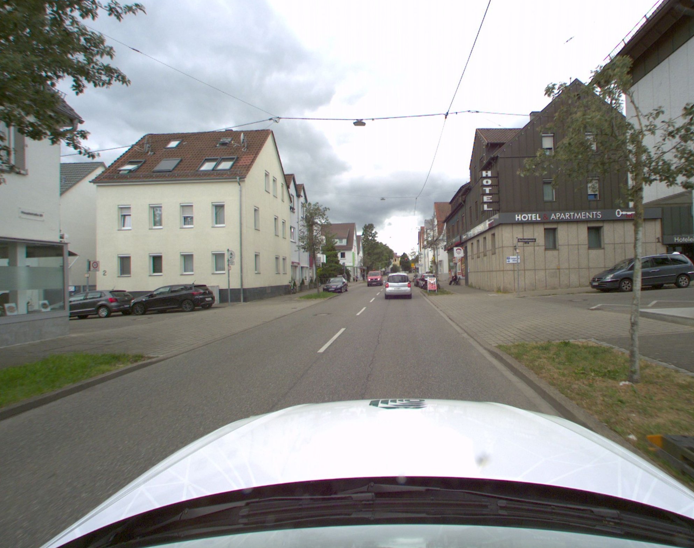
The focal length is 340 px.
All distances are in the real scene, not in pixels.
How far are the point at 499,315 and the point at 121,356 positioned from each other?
33.4 feet

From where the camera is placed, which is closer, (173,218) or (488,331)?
(488,331)

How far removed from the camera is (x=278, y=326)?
11.5m

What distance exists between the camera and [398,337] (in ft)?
26.9

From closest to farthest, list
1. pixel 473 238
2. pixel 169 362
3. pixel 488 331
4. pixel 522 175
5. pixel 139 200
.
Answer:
1. pixel 522 175
2. pixel 169 362
3. pixel 488 331
4. pixel 139 200
5. pixel 473 238

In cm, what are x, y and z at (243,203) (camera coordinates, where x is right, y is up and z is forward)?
(-613, 430, 2193)

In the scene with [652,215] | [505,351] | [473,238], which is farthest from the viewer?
[473,238]

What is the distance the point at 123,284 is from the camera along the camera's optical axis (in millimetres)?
23002

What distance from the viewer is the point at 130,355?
7.79m

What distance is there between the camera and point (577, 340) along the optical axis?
6383 mm

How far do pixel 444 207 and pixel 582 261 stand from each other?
3476 cm

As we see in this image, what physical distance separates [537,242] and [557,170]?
17051 mm

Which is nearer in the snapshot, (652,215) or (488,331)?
(488,331)

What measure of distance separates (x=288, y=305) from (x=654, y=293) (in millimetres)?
17710

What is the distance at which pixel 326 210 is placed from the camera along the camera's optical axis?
25.4 m

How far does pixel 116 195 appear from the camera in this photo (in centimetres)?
2311

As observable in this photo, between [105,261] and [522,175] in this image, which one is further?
[105,261]

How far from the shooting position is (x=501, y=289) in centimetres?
2000

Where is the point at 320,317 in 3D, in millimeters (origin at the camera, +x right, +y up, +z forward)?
(-891, -1638, 13151)

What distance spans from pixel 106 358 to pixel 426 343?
20.6 ft

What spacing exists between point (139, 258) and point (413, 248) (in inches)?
1677

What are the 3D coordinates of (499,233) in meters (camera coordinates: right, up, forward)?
(9.50, 2.48, 19.90)

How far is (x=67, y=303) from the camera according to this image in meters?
10.8
